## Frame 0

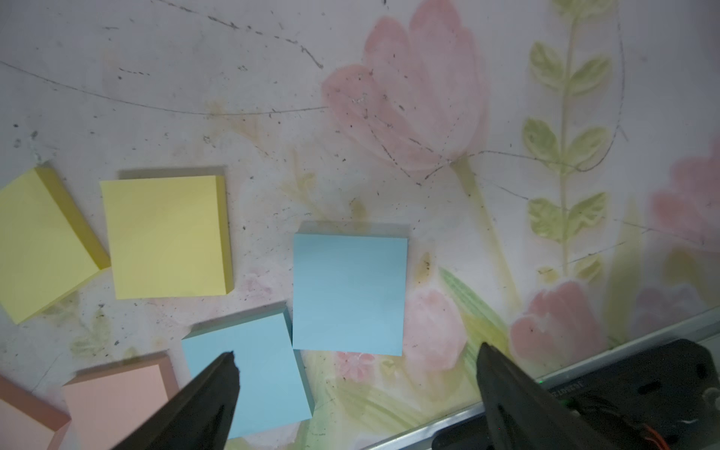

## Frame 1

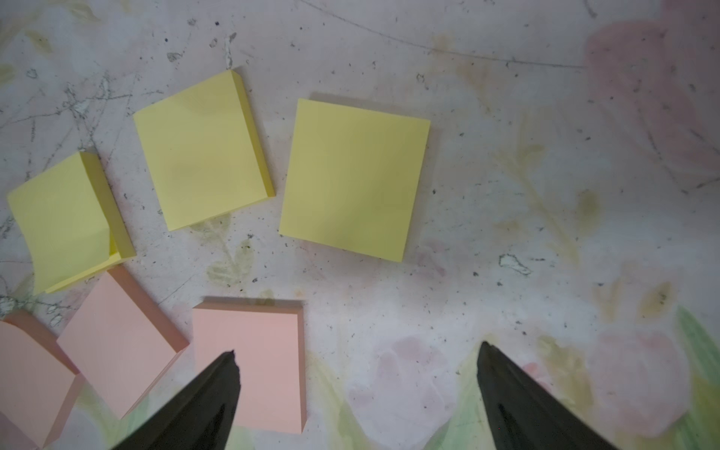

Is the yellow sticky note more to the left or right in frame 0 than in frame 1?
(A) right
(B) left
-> (B) left
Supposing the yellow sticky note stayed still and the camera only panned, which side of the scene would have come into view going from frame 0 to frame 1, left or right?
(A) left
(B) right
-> (A) left
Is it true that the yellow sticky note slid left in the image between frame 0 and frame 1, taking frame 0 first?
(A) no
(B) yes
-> (A) no
